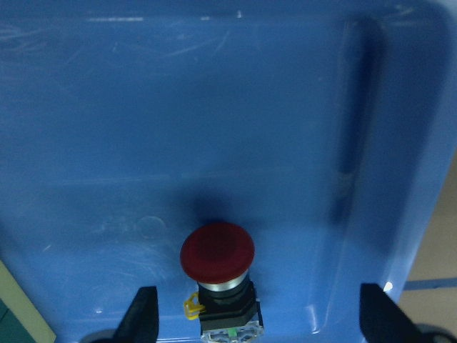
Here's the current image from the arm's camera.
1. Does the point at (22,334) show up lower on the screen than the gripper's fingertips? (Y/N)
Y.
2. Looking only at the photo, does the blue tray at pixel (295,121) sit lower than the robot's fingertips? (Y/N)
N.
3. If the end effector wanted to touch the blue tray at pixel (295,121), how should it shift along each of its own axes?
0.019 metres to the right, 0.082 metres up and 0.009 metres forward.
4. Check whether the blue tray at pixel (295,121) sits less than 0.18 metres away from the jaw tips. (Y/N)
Y.
